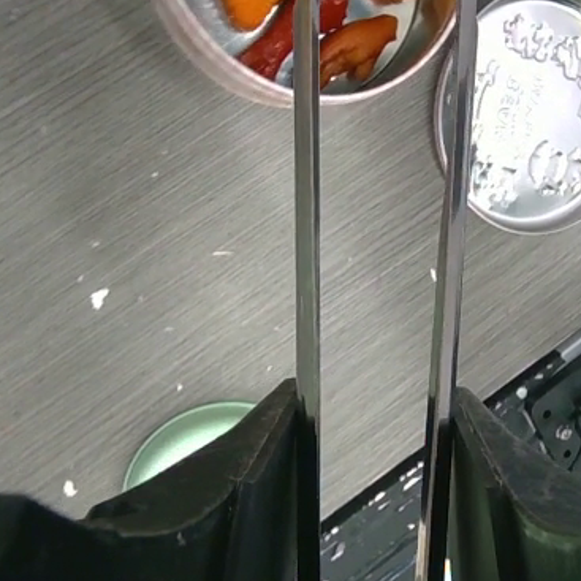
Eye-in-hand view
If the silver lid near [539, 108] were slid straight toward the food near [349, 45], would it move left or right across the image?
left

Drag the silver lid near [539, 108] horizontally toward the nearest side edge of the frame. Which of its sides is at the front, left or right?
right

